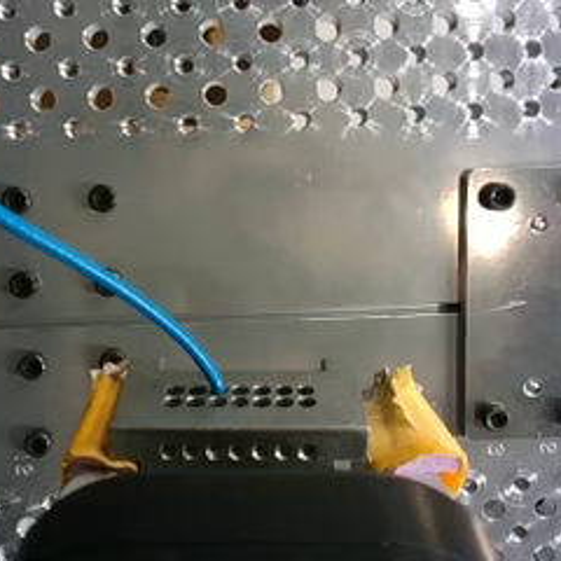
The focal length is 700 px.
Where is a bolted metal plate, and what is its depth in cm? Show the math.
Pixel: (531, 251)
Endpoints: (535, 169), (535, 435)
Apparent span = 435 - 169 = 266 px
Real span ≈ 9.8 cm
Depth = focal length · real span / apparent span = 700 · 9.8 / 266 = 25.8 cm
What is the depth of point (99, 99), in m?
0.25
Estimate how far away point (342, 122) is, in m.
0.25
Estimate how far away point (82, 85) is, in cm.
24.6
